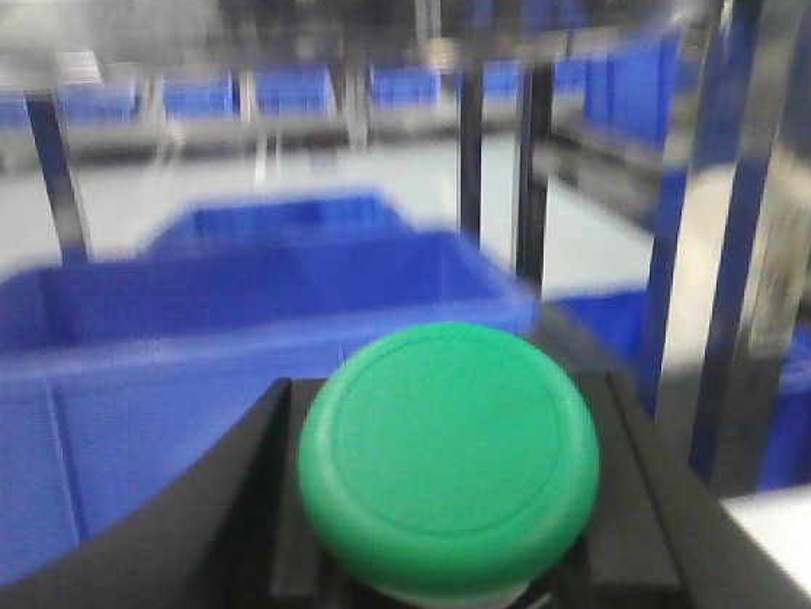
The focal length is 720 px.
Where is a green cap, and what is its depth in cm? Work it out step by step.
Location: (446, 461)
Endpoints: (298, 462), (598, 462)
Span in pixels = 598 - 298 = 300 px
True span ≈ 3.5 cm
Depth = focal length · true span / span in pixels = 720 · 3.5 / 300 = 8.4 cm
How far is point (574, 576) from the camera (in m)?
0.08
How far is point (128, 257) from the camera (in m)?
0.78
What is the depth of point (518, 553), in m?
0.08
